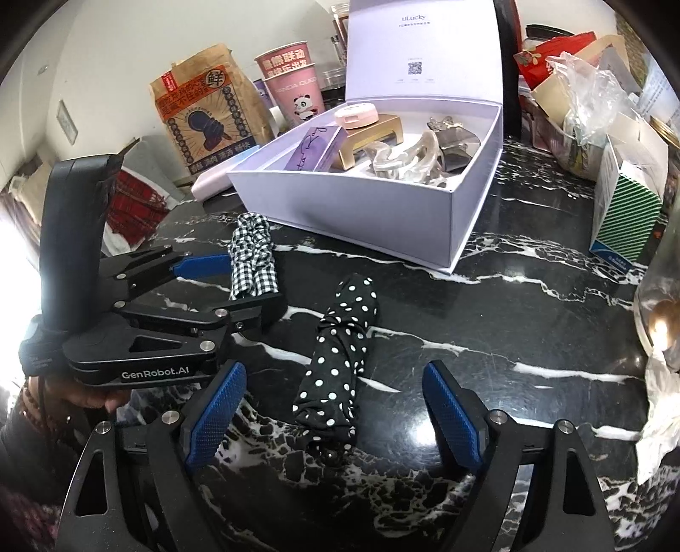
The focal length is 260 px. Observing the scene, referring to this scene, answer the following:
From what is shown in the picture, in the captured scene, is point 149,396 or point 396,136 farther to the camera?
point 396,136

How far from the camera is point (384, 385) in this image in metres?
0.124

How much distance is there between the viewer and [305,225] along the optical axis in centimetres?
21.7

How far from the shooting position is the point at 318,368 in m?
0.112

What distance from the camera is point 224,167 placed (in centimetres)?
34.5

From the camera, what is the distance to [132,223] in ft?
2.345

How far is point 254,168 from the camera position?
25.5 cm

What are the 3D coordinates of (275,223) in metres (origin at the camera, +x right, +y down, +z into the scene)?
(-0.059, -0.065, 0.248)

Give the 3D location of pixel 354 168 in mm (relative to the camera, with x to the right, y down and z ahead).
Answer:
(21, -135, 269)

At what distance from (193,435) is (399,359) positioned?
0.103m

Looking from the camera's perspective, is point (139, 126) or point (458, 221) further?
point (139, 126)

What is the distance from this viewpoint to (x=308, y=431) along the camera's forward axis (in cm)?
10.0

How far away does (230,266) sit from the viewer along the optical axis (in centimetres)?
20.1

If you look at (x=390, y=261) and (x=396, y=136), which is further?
(x=396, y=136)

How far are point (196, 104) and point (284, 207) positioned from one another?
1.011 feet

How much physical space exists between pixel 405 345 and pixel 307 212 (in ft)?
0.421

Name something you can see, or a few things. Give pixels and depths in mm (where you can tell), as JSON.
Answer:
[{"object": "black polka-dot scrunchie", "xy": [344, 352], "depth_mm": 120}, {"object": "green-striped carton", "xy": [628, 204]}]

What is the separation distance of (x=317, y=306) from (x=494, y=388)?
0.116m
